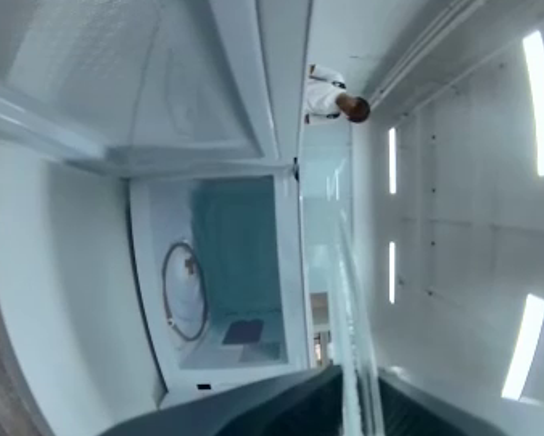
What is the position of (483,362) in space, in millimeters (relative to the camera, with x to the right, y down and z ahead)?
(2452, 1748, 1831)

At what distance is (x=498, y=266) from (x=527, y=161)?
1259 mm

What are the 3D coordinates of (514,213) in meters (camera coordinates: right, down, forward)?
(2.554, -0.145, 1.770)

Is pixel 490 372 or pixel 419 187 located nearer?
pixel 490 372

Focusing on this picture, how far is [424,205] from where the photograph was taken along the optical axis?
3.539m

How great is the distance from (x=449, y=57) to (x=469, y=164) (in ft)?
4.755

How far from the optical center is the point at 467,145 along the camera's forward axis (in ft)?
8.419

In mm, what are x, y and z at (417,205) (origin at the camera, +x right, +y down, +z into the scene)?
(2460, -284, 3652)

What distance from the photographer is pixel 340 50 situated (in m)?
2.978

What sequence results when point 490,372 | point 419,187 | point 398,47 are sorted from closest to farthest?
point 490,372, point 398,47, point 419,187

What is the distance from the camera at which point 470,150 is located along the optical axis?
8.222ft

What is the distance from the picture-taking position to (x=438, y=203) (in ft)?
10.480

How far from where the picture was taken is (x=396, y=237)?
4301 mm

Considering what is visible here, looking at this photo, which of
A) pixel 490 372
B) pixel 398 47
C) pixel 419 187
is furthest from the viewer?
pixel 419 187

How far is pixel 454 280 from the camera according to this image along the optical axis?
8.630ft

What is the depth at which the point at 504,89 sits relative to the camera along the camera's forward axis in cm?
183.1

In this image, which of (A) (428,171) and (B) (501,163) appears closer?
(B) (501,163)

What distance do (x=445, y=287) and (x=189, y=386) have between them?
3.706 metres

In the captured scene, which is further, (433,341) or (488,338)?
(433,341)

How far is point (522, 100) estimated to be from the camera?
5.257ft

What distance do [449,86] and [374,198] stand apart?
2347 millimetres

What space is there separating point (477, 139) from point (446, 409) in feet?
11.987

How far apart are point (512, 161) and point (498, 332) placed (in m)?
2.025
